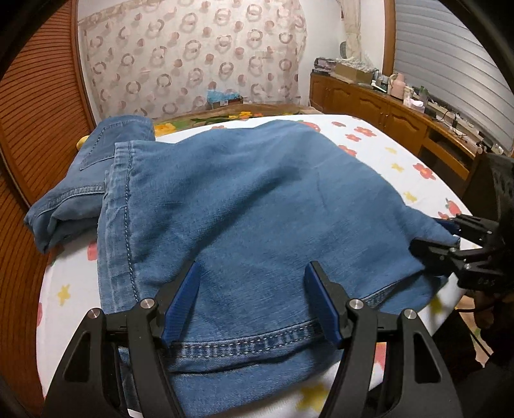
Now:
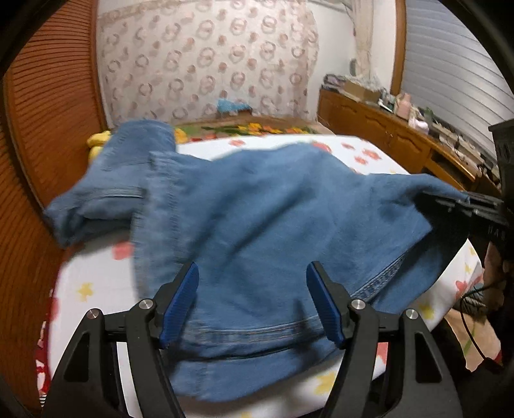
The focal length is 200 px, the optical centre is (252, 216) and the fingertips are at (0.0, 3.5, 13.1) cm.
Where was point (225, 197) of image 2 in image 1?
[185, 183]
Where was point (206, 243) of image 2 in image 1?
[160, 238]
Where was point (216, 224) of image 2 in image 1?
[173, 215]
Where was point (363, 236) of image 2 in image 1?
[357, 221]
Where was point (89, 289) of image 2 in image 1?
[67, 292]
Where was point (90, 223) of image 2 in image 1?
[64, 225]
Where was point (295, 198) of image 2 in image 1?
[274, 180]
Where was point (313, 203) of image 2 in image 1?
[297, 185]
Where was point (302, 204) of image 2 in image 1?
[284, 187]
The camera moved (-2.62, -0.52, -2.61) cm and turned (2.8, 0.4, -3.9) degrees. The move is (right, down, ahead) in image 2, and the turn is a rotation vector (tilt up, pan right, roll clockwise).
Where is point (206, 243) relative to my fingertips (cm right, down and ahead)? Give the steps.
Same point in image 1: (160, 238)
Lens distortion: too large to triangulate
Depth by eye ≈ 14.2 cm
Right of the camera = (x - centre x) · depth / focal length = (206 - 252) · 14.2 / 200 = -3.3 cm
Down from the camera = (y - centre y) · depth / focal length = (243 - 216) · 14.2 / 200 = 1.9 cm
Offset = (right, down, depth) - fingertips = (-3.3, 1.9, 14.2) - (0.0, 3.5, 13.1) = (-3.3, -1.6, 1.1) cm
Between the fingers? no
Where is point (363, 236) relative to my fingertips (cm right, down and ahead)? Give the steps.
Same point in image 1: (357, 221)
Lens distortion: too large to triangulate
Depth by eye ≈ 14.5 cm
Right of the camera ≈ 9.1 cm
Down from the camera ≈ 1.6 cm
Offset = (right, down, depth) - fingertips = (9.1, 1.6, 14.5) - (0.0, 3.5, 13.1) = (9.1, -1.9, 1.4) cm
Between the fingers? no
